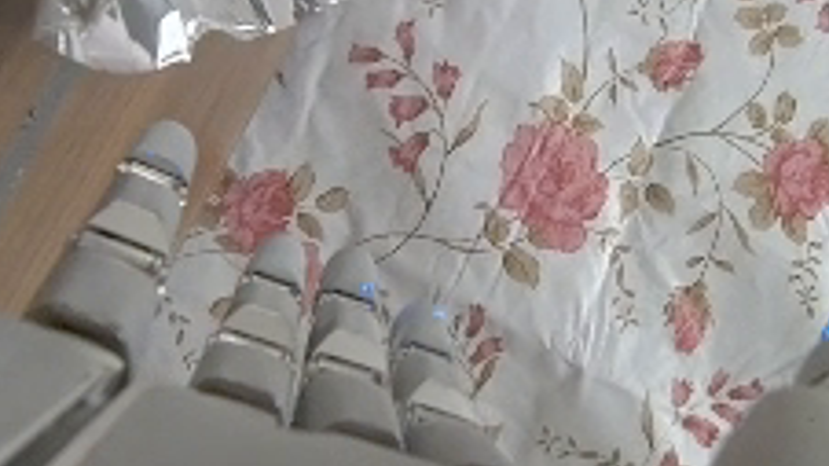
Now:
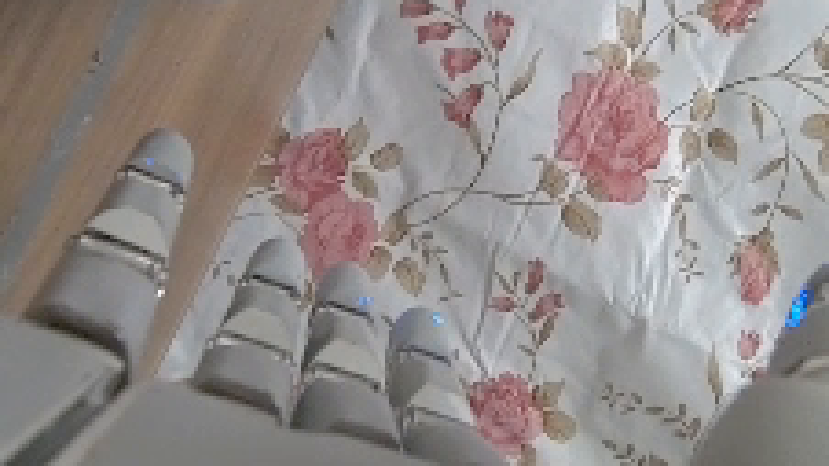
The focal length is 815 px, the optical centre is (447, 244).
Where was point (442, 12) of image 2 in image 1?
[390, 60]
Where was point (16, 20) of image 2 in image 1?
out of view
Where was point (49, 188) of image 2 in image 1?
out of view
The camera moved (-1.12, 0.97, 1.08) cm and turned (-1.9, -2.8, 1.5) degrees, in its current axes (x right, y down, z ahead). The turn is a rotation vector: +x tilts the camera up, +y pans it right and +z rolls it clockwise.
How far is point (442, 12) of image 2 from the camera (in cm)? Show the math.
Same point in image 1: (390, 60)
Lens distortion: small, but non-square pixels can throw off triangulation
Estimated depth ≈ 54.7 cm
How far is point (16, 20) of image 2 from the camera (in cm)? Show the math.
Same point in image 1: out of view, so can't triangulate
Estimated depth ≈ 21.3 cm
